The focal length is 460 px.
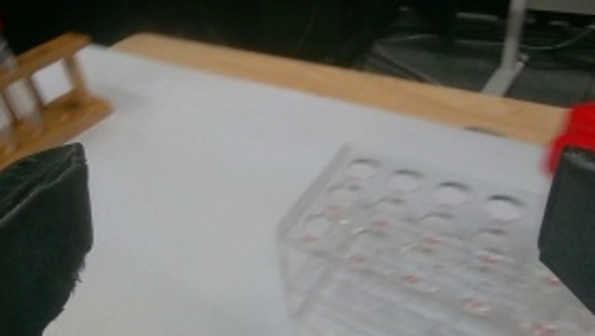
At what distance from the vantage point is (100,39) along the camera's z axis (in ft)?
4.71

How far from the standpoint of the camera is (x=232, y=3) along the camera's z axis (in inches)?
63.12

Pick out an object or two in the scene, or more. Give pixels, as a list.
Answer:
- clear rack [445, 254]

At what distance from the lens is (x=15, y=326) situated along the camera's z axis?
0.07 m

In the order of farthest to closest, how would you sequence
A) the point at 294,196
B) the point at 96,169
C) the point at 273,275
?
the point at 96,169
the point at 294,196
the point at 273,275

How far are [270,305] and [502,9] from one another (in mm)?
2113

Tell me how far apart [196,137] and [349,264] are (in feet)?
0.84

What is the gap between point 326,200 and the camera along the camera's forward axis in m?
0.24

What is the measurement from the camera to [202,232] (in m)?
0.33

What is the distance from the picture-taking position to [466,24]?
2069mm

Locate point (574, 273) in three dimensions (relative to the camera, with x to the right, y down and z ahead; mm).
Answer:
(49, 18, 86)

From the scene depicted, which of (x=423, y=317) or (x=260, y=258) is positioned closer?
(x=423, y=317)

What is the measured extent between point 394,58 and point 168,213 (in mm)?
1689

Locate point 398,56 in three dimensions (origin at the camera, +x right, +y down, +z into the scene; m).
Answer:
(0.411, -0.459, 1.897)

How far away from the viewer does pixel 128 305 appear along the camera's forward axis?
28.5 cm

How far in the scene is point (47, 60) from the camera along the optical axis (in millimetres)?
410

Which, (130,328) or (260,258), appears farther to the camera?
(260,258)

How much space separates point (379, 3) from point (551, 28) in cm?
70.3
